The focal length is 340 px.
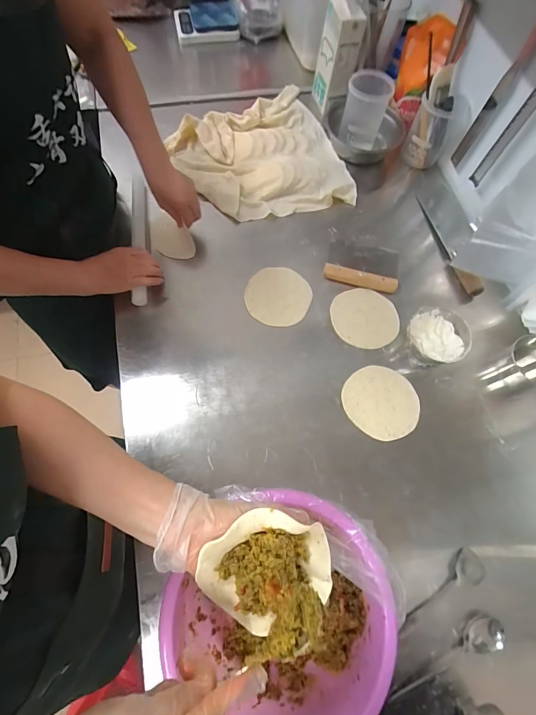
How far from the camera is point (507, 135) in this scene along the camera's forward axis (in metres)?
0.640

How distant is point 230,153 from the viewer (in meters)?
0.786

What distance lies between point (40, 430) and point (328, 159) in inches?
32.20

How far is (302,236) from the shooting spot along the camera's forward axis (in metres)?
0.739

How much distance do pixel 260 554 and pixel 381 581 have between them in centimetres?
18.8

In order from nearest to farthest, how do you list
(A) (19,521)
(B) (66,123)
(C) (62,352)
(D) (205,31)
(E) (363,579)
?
(A) (19,521)
(E) (363,579)
(B) (66,123)
(C) (62,352)
(D) (205,31)

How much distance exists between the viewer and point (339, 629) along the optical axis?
1.432 ft

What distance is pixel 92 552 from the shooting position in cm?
39.0

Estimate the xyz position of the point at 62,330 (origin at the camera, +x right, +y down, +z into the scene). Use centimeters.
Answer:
(-47.7, -6.3, 79.1)

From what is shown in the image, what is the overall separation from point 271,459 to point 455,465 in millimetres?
313

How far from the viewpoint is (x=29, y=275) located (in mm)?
516

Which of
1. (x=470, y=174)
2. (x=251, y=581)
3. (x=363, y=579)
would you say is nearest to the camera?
(x=251, y=581)

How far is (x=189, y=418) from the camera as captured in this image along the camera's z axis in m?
0.584

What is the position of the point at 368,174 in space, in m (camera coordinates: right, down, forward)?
(0.251, -0.457, 0.852)

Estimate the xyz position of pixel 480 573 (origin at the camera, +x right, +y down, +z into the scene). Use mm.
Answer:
(318, 324, 512)

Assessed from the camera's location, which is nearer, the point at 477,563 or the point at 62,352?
the point at 477,563

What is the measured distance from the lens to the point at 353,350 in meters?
0.646

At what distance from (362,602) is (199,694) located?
0.898 feet

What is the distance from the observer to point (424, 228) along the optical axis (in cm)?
92.1

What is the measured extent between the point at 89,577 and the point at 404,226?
1.031 metres

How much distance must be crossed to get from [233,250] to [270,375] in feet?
1.014

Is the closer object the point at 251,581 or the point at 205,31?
the point at 251,581

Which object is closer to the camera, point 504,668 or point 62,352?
point 504,668
